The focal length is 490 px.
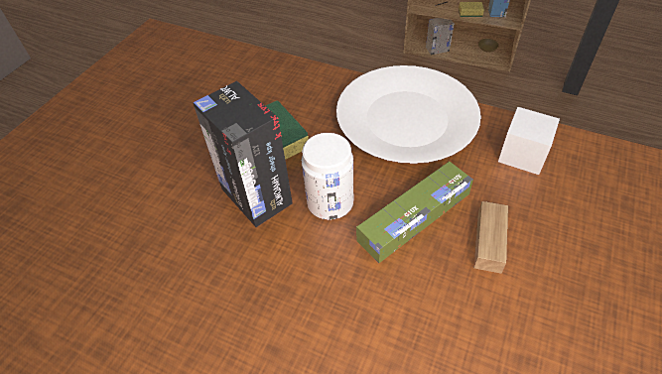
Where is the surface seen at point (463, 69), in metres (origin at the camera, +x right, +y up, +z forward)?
(0.634, 0.562, 2.341)

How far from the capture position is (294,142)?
0.77m

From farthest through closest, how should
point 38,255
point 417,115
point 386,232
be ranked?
point 417,115, point 38,255, point 386,232

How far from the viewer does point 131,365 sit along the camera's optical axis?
59.2cm

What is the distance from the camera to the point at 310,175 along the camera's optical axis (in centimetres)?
64.0

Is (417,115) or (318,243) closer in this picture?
(318,243)

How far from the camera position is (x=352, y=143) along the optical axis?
2.637 ft

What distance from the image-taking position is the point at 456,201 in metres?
0.71

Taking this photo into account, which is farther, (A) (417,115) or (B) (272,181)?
(A) (417,115)

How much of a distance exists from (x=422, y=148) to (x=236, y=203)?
30.1cm

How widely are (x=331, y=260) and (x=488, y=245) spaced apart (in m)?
0.21

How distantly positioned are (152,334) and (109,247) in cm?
15.5

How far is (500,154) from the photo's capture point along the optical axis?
0.75 metres

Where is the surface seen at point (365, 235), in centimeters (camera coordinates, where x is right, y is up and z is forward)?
(4.6, -6.4, 64.8)

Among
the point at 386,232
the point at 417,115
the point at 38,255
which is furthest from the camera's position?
the point at 417,115

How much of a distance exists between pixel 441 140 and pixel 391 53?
5.782 feet

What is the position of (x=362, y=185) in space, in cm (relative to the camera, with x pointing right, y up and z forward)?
(4.8, 0.3, 74.8)

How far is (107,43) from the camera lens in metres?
2.59

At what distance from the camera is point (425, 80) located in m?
0.88

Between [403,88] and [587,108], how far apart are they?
1.62 metres

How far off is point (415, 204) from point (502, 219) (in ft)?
0.39

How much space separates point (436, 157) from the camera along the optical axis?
750mm

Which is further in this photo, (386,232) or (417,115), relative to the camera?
(417,115)
